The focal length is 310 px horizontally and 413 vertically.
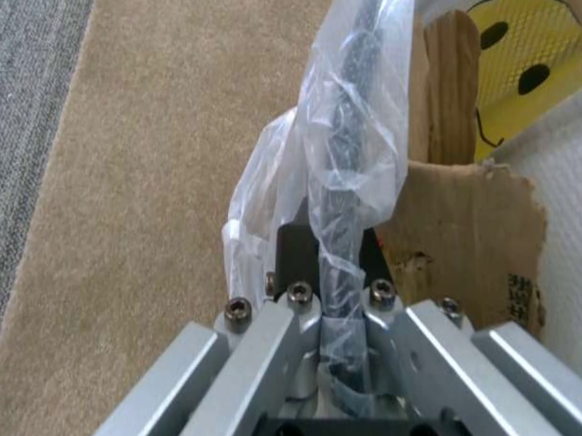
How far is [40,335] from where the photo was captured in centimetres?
31.1

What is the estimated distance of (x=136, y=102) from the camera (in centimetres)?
40.7

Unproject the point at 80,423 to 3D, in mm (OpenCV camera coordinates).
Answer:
(-205, 149, 295)

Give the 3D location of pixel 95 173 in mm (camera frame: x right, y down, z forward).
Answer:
(-236, -40, 370)

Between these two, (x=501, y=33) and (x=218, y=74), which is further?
(x=218, y=74)

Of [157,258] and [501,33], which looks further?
[157,258]

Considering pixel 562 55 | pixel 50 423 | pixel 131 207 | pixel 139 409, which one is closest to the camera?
pixel 139 409

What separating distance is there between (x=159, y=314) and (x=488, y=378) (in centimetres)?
33.0

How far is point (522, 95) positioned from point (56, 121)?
0.480 m

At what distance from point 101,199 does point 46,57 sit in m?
0.188

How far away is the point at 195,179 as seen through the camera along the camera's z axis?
1.272 ft

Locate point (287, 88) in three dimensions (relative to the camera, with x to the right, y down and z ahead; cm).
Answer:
(-0.5, -14.3, 45.4)

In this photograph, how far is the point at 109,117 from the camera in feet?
1.294

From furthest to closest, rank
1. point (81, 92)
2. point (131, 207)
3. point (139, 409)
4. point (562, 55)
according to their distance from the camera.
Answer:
1. point (81, 92)
2. point (131, 207)
3. point (562, 55)
4. point (139, 409)

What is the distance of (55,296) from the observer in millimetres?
323

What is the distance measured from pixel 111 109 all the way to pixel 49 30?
13.9 centimetres

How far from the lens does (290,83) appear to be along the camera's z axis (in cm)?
45.8

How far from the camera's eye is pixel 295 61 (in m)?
0.472

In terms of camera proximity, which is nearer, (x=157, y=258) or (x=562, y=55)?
(x=562, y=55)

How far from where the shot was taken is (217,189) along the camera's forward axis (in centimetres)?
38.9

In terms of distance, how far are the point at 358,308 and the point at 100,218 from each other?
0.351m

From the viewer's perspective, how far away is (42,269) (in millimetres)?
329
